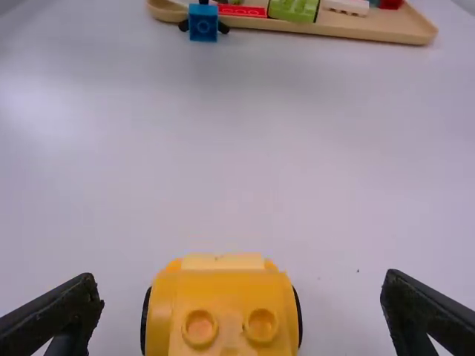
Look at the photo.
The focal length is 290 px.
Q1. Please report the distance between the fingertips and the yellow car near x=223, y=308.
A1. 0.010m

